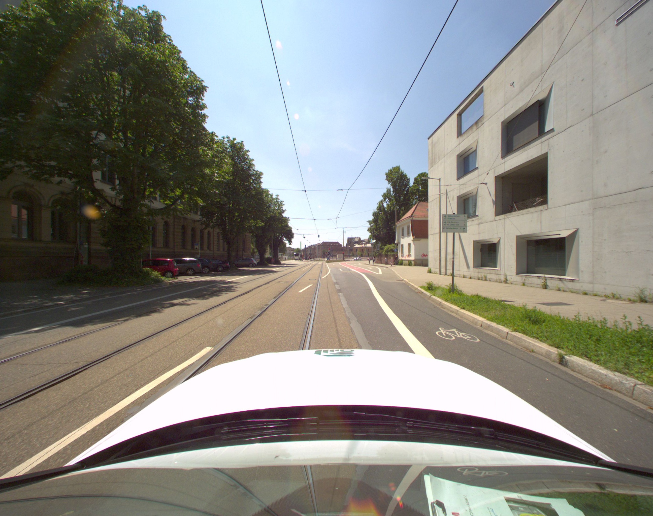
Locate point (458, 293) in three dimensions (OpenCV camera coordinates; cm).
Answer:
(516, 149, 991)

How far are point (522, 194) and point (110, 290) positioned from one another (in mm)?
23251

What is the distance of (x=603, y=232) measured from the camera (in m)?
9.17

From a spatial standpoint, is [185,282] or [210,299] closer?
[210,299]

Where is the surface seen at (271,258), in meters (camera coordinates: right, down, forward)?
(-13.23, 0.51, 54.57)

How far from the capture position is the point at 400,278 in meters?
20.7

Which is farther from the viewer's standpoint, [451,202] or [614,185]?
[451,202]

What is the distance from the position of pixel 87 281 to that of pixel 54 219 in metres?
7.87

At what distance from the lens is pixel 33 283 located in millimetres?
12427

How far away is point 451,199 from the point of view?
2037 centimetres

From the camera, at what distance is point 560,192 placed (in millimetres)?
10887

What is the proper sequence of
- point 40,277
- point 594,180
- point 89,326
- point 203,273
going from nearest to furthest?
1. point 89,326
2. point 594,180
3. point 40,277
4. point 203,273

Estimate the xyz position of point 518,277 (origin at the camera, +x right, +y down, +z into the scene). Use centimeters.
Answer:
(1016, 110, 1327)

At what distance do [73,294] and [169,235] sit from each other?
1970 cm

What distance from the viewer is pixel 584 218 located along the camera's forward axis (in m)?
9.82

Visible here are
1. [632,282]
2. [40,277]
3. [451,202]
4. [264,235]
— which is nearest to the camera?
[632,282]

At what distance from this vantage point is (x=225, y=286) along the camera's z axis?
12.4 meters

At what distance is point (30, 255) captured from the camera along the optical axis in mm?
14925

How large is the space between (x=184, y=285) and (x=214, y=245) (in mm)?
27717

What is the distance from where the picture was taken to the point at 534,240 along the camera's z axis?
14394mm

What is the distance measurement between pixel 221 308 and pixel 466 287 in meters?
11.7

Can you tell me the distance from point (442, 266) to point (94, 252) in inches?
1091

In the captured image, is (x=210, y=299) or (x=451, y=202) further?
(x=451, y=202)
